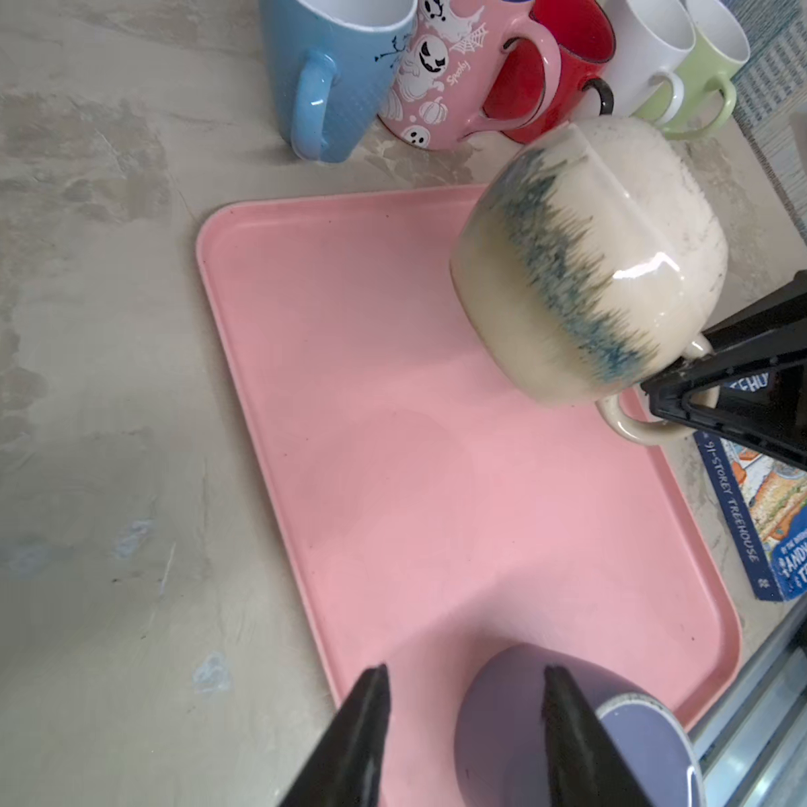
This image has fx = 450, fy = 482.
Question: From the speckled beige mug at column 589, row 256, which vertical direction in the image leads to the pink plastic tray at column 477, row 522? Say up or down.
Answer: down

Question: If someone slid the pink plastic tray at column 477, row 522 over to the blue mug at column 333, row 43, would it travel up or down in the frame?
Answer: up

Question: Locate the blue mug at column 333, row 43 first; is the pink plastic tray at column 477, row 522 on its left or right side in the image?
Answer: right

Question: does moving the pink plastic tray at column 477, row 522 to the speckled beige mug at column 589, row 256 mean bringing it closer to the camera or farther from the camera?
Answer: closer

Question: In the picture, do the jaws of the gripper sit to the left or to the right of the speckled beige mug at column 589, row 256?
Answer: left

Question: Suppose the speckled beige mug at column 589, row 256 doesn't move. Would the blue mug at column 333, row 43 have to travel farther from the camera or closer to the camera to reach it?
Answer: closer

